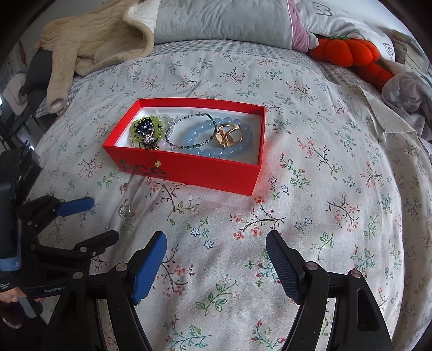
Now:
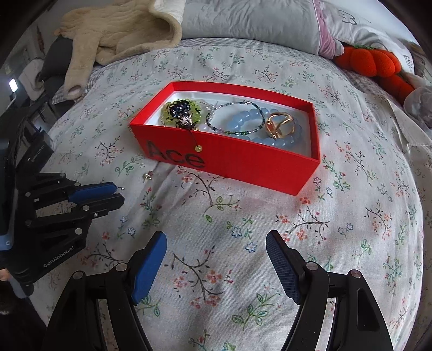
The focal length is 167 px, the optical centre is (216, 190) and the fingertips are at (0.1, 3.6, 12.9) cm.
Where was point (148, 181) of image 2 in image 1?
[124, 192]
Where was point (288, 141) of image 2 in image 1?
[236, 148]
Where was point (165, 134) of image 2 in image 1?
[131, 154]
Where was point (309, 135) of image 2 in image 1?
[258, 140]
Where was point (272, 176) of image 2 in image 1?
[223, 181]
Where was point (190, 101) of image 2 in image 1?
[154, 118]
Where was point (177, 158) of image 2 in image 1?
[145, 171]
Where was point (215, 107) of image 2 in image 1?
[174, 121]
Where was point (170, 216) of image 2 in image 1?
[141, 221]
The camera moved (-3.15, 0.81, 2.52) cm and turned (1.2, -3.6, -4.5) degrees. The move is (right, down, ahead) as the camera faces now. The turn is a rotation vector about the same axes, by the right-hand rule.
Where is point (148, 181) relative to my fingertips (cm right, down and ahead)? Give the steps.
Same point in image 1: (124, 192)
Lens distortion: too large to triangulate
Depth by eye ≈ 18.0 cm
Right of the camera ≈ -7.8 cm
Down from the camera ≈ -1.0 cm
From the fingertips = (right, down, depth) − fingertips = (-7.8, -1.0, 18.0) − (0.1, 3.6, 12.9) = (-7.9, -4.6, 5.1) cm
Would the fingertips close on that exact spot? no
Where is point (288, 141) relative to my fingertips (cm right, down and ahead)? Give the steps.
Same point in image 1: (236, 148)
Lens distortion: too large to triangulate
Depth by eye ≈ 13.6 cm
Right of the camera ≈ 6.5 cm
Down from the camera ≈ -4.4 cm
From the fingertips = (right, down, depth) − fingertips = (6.5, -4.4, 13.6) − (0.1, 3.6, 12.9) = (6.4, -8.0, 0.7) cm
Would the fingertips close on that exact spot? no
